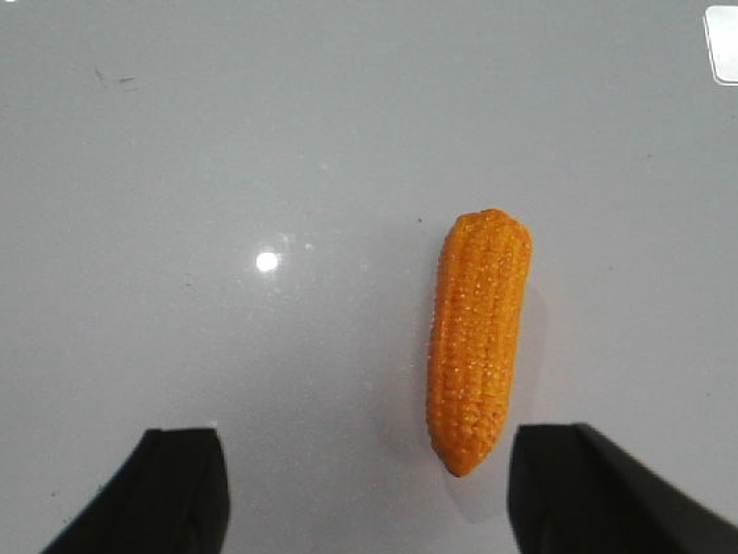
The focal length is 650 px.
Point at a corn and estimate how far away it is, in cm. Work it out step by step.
Position in the image: (483, 266)
Edges: (453, 472), (492, 209)
Size in the image = √((492 − 453)² + (472 − 209)²) = 266 px
Actual size ≈ 13.4 cm
Depth = focal length × actual size / size in the image = 650 × 13.4 / 266 = 32.7 cm
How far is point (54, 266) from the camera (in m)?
0.39
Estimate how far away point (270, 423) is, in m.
0.33
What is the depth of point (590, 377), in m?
0.33
